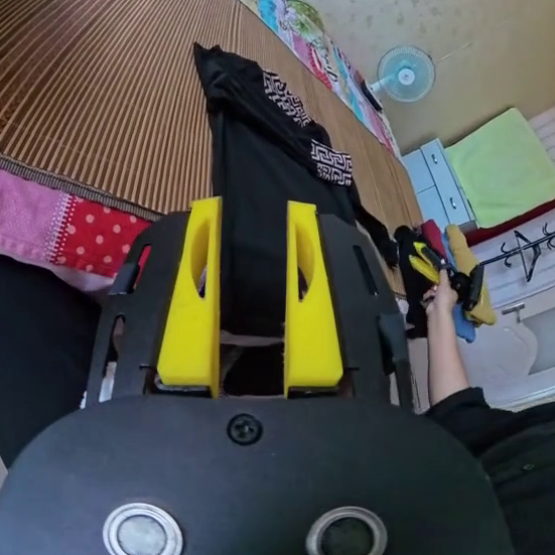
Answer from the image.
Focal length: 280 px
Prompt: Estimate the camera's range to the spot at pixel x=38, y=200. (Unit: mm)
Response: about 194 mm

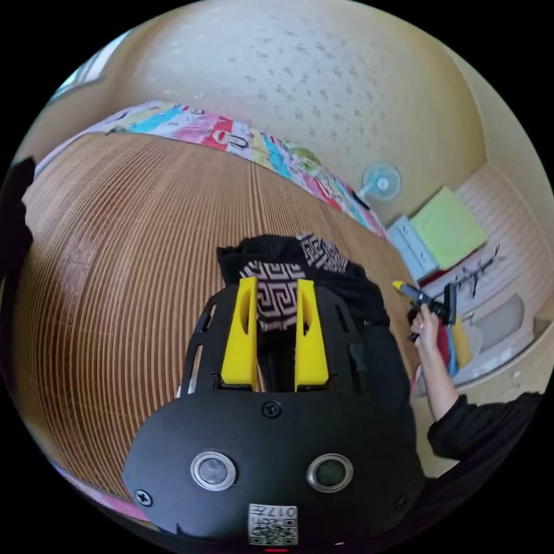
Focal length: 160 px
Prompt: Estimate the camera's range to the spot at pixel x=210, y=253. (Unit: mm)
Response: about 245 mm

